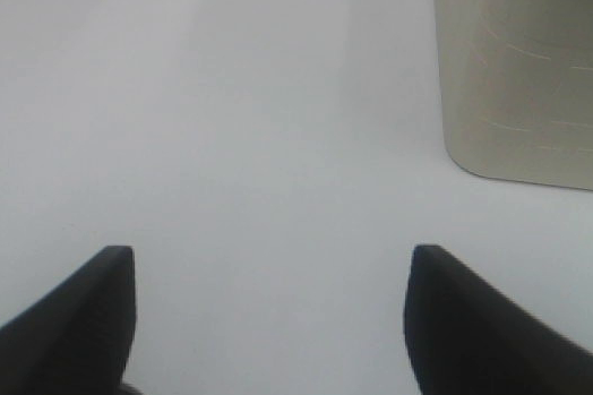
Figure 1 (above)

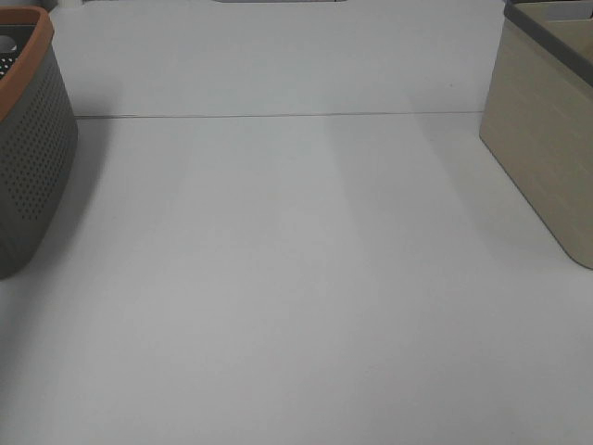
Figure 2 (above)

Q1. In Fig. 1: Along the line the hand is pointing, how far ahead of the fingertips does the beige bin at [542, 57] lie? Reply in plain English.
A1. The beige bin at [542, 57] is 222 mm ahead.

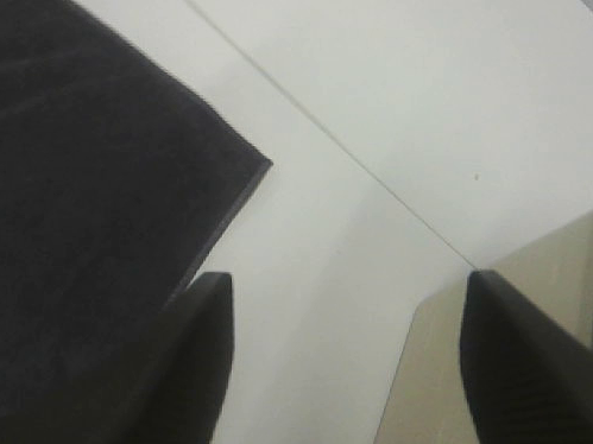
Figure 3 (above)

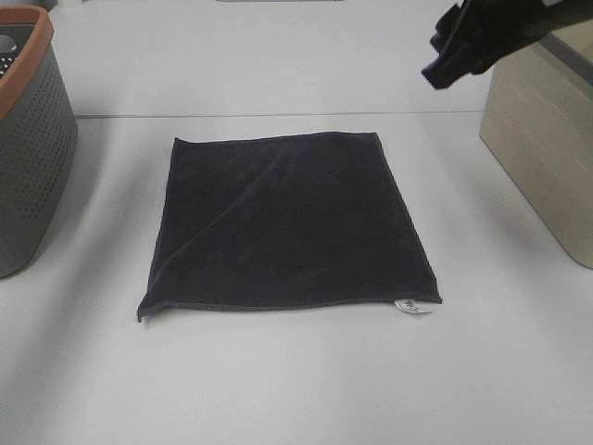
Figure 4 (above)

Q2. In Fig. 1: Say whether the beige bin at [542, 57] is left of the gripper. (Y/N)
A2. N.

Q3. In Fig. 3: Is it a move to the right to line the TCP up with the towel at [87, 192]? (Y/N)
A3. N.

